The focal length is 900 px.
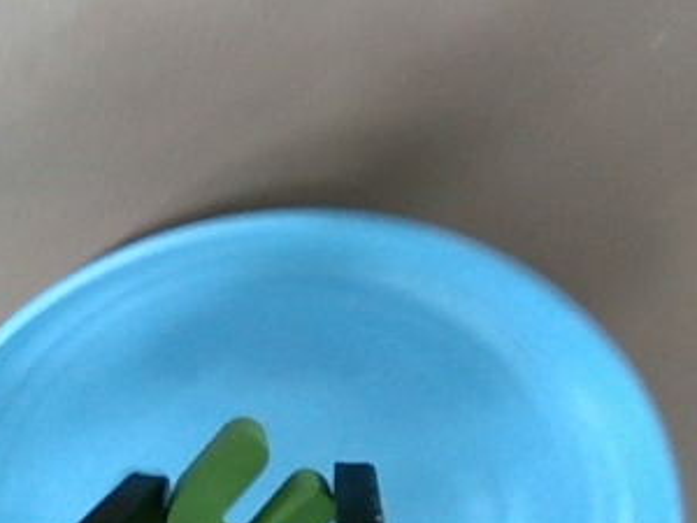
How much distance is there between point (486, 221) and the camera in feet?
0.770

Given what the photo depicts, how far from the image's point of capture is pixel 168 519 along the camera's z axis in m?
0.152

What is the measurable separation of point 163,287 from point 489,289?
77mm

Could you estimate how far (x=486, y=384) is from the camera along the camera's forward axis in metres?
0.236

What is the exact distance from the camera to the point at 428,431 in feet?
0.786

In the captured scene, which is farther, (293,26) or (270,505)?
(293,26)

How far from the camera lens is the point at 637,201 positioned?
240 millimetres

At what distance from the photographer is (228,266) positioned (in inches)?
8.38

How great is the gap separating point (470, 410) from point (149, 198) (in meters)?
0.098

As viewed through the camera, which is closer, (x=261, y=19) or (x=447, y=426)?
(x=261, y=19)

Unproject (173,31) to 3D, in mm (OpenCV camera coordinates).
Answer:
(-42, -55, 209)

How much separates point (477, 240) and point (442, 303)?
2.2 cm

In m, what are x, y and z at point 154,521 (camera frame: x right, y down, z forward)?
(-0.033, 0.043, 0.154)

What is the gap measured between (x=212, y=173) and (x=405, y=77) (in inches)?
2.09

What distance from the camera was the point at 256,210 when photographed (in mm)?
224

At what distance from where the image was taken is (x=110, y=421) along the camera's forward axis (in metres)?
0.226

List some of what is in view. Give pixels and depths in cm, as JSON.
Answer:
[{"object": "blue plate", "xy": [477, 328], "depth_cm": 22.7}]
